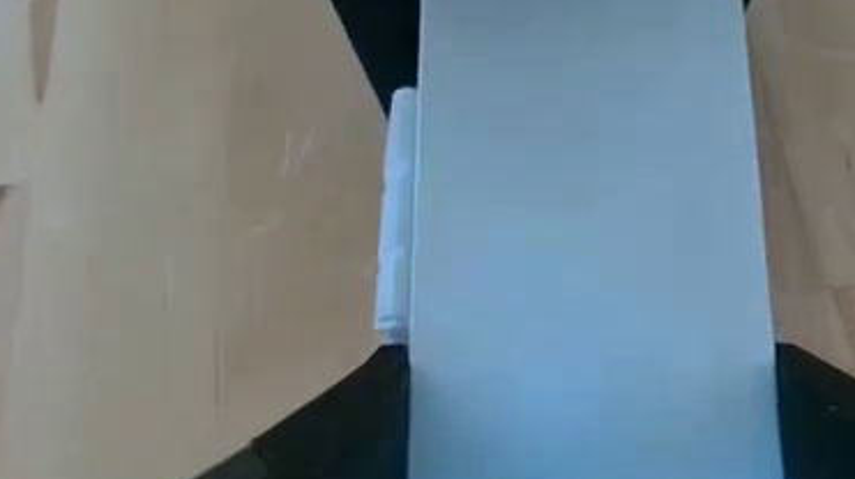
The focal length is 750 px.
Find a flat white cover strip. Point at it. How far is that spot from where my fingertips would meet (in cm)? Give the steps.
Where the fingertips would meet: at (595, 392), depth: about 10.9 cm
Flat white cover strip: at (581, 312), depth: about 9.7 cm
Ahead = object depth - fingertip depth = 9.7 - 10.9 = -1.2 cm
Right of the fingertips: about -0.3 cm
Down from the fingertips: about -1.2 cm
Distance = sqrt(ahead^2 + right^2 + down^2) = sqrt((-1.2)^2 + (-0.3)^2 + (-1.2)^2) = 1.7 cm
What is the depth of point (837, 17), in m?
0.172
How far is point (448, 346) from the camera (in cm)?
9.6
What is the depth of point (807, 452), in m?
0.093
